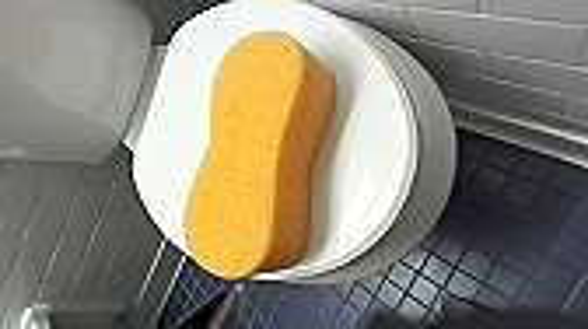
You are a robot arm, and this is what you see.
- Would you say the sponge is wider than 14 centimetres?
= No
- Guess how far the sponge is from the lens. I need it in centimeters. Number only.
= 27.3
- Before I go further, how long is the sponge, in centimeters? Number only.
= 22.3
